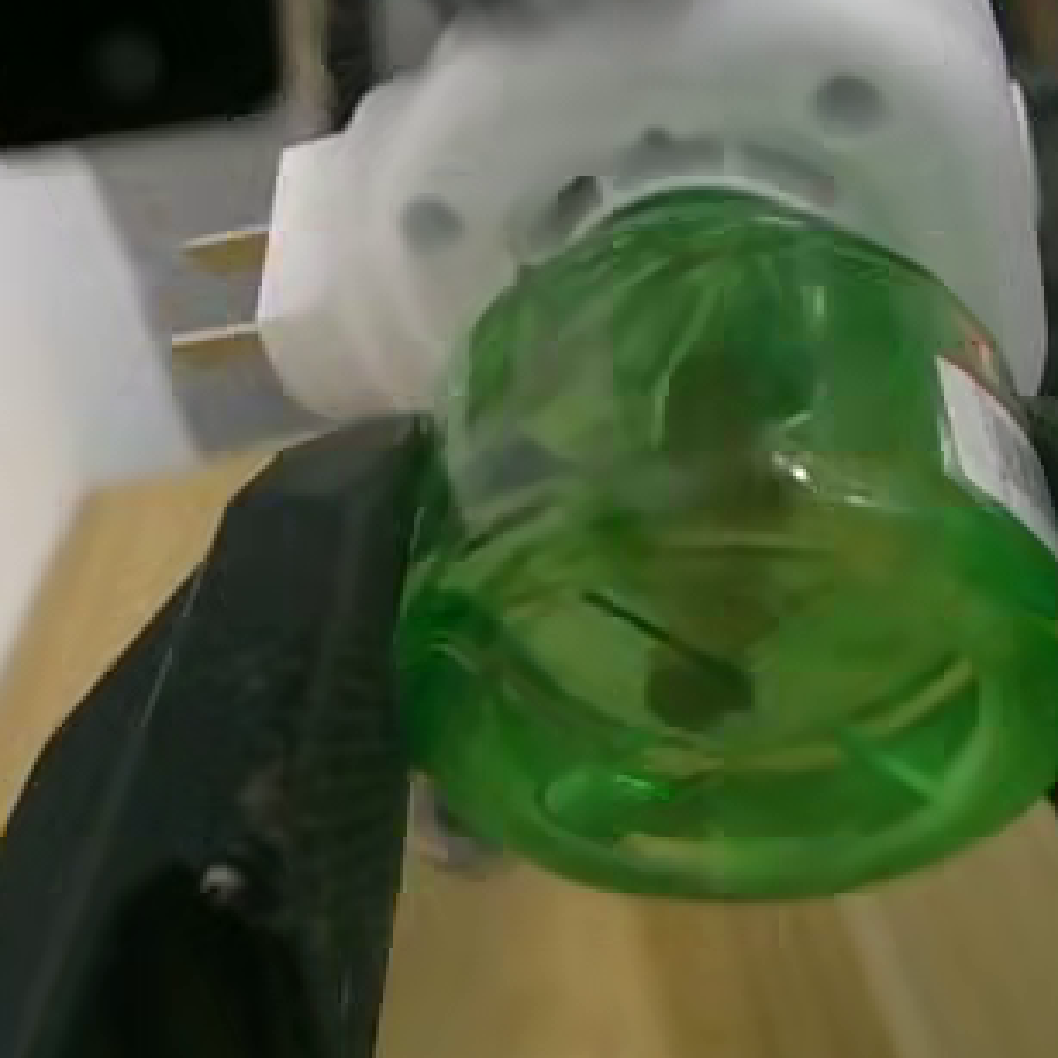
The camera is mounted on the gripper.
the translucent green bottle at <746, 632> breadth - 3.8 cm
depth of the translucent green bottle at <746, 632> - 7.5 cm
